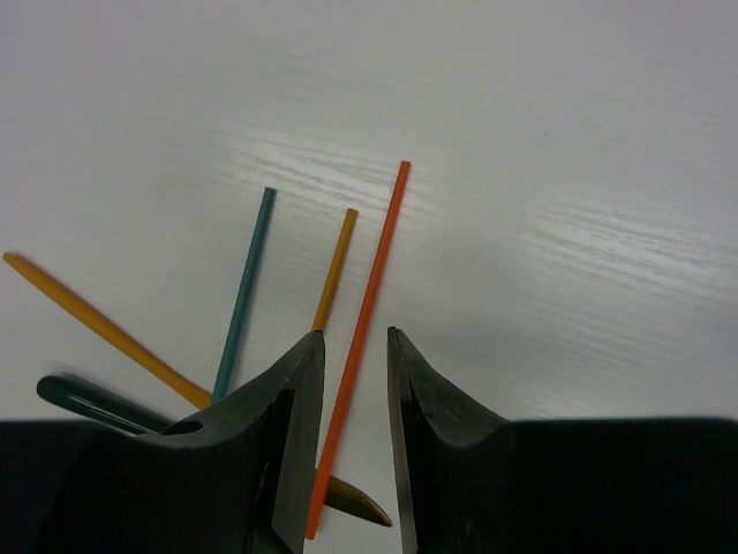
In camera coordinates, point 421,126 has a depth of 201 mm.
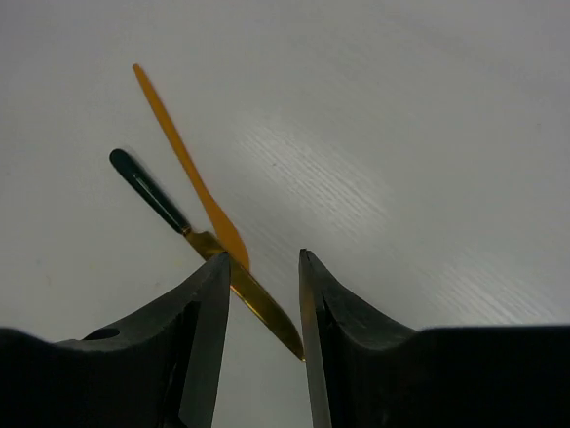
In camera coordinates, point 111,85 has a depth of 299 mm.
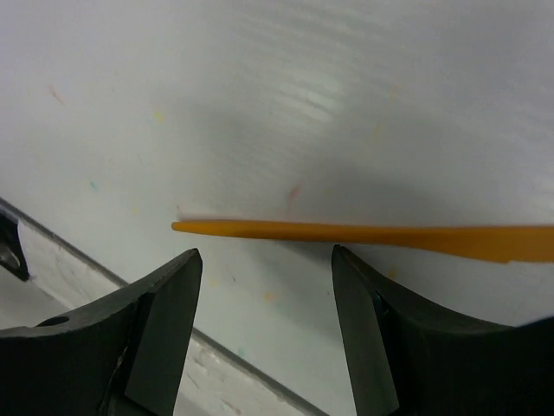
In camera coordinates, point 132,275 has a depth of 241 mm.
